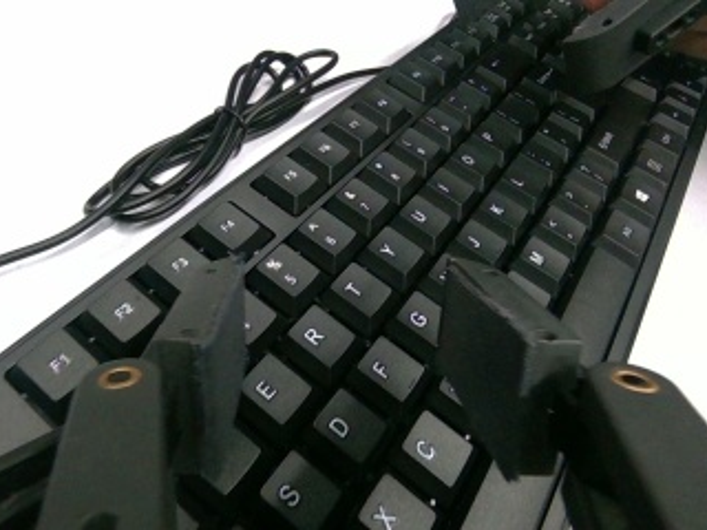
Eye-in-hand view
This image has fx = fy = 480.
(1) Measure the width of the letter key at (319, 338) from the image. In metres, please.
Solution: Maybe 0.016 metres.
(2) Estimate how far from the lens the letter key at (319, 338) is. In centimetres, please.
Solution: Somewhere near 12.5 centimetres.
